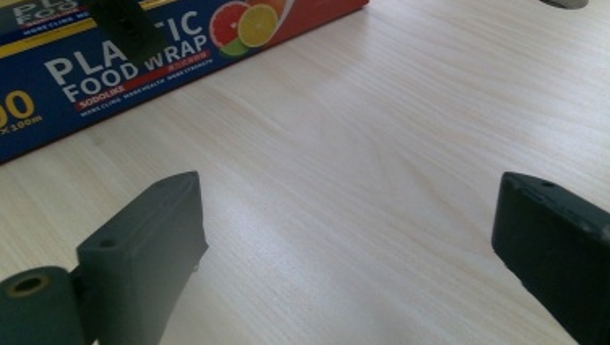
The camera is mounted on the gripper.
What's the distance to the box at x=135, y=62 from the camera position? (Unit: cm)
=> 19.6 cm
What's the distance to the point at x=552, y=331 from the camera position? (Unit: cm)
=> 14.9 cm
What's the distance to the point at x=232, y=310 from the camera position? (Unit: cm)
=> 15.4 cm
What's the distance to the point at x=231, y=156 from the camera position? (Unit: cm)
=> 20.2 cm
